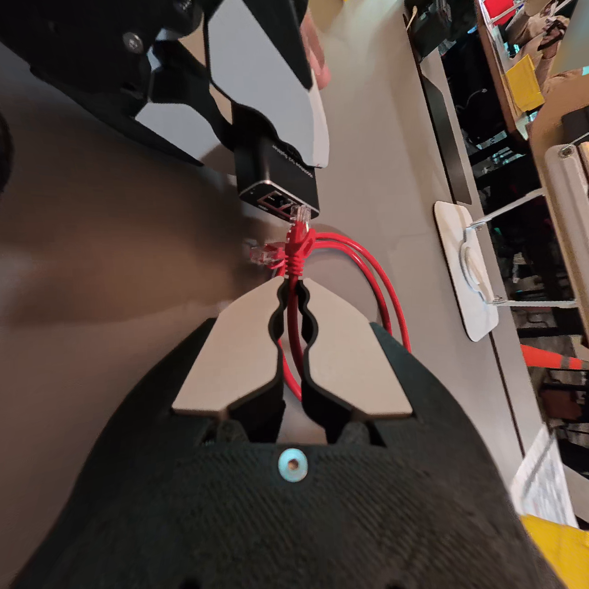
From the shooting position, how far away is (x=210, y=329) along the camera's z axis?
0.09 meters

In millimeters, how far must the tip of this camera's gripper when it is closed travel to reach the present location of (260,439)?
98

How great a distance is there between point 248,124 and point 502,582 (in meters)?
0.17

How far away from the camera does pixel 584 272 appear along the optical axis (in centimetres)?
26.3

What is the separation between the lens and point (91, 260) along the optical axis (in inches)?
4.63

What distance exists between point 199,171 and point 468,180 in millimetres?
595

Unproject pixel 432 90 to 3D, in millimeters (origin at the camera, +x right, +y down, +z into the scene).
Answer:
(276, -409, 494)

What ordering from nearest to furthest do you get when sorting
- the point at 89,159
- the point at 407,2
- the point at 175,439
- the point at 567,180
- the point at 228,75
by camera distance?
the point at 175,439 < the point at 228,75 < the point at 89,159 < the point at 567,180 < the point at 407,2

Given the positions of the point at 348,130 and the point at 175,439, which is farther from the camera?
the point at 348,130

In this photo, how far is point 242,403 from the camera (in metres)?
0.07

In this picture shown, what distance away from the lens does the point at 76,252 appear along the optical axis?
11.5cm

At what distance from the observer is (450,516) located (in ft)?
0.14

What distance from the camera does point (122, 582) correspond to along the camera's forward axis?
37 mm

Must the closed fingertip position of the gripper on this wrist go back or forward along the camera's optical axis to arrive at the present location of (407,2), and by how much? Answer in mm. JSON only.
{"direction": "forward", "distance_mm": 341}

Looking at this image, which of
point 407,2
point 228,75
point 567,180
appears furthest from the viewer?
point 407,2

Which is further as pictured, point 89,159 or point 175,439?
point 89,159

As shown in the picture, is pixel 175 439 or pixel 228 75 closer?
pixel 175 439

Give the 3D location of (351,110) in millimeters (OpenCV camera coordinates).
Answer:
(66, -215, 289)

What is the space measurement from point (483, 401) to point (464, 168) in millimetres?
469

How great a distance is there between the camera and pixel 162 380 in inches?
2.81

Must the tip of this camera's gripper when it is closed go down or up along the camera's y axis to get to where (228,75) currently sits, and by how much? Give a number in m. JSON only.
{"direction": "up", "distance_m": 0.079}

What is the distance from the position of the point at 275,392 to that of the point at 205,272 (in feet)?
0.33

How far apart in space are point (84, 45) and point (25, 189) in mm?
65

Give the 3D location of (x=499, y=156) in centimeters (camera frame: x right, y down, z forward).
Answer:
(154.6, -104.0, 186.0)

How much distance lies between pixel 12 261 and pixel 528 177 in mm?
1964

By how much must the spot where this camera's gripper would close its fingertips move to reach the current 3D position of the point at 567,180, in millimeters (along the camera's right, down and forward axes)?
(286, -112, 112)

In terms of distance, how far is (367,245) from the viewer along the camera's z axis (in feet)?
0.85
